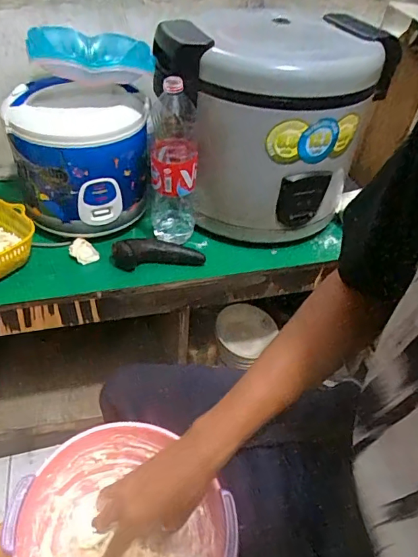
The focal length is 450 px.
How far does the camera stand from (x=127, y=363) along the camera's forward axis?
111.9cm

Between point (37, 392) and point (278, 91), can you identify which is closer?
point (278, 91)

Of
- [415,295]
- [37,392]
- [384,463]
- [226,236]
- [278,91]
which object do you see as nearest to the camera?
[415,295]

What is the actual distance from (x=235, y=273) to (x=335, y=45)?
1.426 ft

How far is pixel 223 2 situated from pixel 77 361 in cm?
86.2

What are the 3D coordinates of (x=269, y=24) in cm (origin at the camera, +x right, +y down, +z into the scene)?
(11.1, -47.6, 85.3)

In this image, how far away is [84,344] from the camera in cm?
107.1

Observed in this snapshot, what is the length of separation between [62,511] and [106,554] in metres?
0.09

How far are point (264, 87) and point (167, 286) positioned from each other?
0.37 meters

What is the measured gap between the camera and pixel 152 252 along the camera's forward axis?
0.83 meters

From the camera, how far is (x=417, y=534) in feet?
1.13

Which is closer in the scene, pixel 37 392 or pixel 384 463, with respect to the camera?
pixel 384 463

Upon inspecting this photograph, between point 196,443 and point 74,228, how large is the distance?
1.716 feet

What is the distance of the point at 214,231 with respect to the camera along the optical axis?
35.91 inches

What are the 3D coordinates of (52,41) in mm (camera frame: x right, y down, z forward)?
(-283, -429, 801)

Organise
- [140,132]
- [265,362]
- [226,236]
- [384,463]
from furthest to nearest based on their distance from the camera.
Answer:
[226,236] > [140,132] > [265,362] > [384,463]

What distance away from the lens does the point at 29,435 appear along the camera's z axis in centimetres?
103.6

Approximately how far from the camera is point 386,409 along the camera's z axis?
1.219 ft

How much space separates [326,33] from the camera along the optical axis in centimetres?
81.5

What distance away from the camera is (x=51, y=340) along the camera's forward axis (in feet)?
3.37

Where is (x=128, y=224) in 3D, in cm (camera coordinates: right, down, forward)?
(-16.1, -10.7, 88.7)

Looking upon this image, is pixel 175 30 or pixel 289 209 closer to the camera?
pixel 175 30

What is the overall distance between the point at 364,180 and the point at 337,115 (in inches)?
17.35
